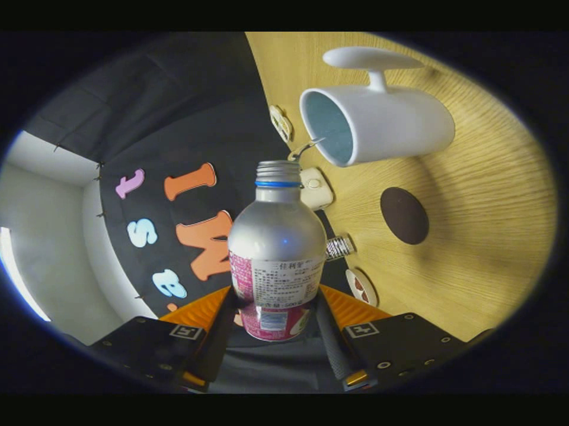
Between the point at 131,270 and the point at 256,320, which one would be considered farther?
the point at 131,270

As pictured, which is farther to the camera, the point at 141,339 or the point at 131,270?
the point at 131,270

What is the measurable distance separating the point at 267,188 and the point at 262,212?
0.050 feet

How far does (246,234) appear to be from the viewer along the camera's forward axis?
10.0 centimetres

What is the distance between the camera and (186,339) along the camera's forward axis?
2.25 inches

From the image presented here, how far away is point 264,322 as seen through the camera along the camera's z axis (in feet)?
0.363

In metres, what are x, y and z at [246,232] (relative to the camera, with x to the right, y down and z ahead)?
(-0.020, 0.012, 0.100)

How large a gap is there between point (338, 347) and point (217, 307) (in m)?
0.075

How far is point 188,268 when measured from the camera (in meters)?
0.763

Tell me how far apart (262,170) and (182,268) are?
85.7cm

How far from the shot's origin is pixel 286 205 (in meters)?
0.106

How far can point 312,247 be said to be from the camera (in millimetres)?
102

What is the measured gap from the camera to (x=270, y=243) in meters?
0.096

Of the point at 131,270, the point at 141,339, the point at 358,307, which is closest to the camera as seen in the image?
the point at 141,339

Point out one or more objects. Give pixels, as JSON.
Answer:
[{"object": "pale room wall", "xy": [44, 225]}, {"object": "round dark brown coaster", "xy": [404, 215]}, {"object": "light wood-grain desk", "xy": [477, 237]}, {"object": "black cloth booth wall", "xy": [169, 118]}]

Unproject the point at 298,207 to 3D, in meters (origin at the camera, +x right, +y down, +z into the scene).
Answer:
(0.008, -0.003, 0.109)

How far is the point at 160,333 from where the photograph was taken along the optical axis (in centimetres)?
5.7

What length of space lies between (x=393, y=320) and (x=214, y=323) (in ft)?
0.306
